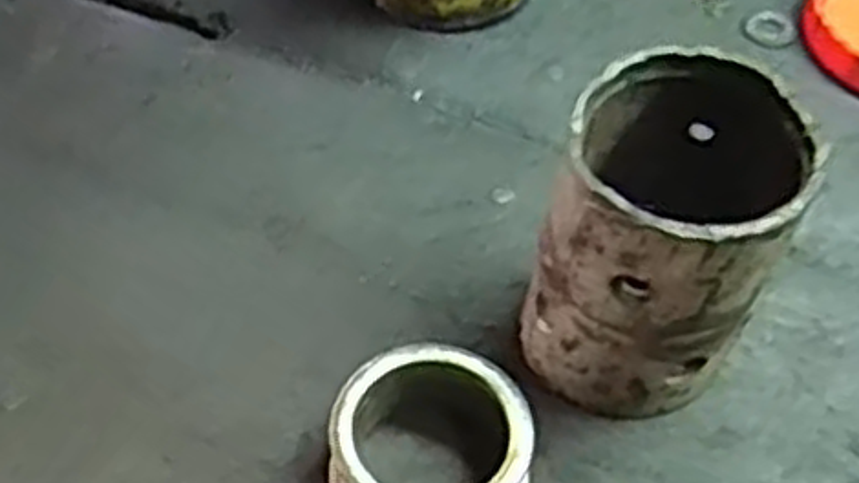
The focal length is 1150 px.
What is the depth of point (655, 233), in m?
0.328
